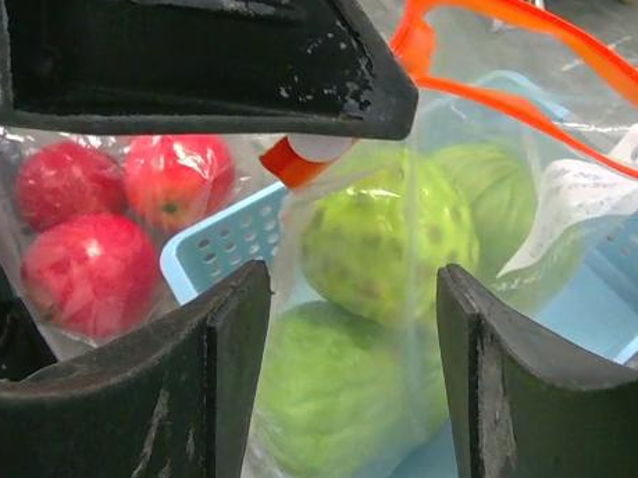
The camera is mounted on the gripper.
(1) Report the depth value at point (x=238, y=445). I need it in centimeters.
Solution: Looks like 12.9 cm.
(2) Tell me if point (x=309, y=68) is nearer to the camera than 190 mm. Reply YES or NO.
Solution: YES
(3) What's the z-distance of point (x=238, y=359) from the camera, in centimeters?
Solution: Looks like 12.6 cm.
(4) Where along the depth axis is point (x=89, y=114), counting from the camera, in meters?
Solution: About 0.096 m from the camera.
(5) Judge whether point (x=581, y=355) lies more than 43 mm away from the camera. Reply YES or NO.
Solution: YES
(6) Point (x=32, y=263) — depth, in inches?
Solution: Close to 13.5 in.
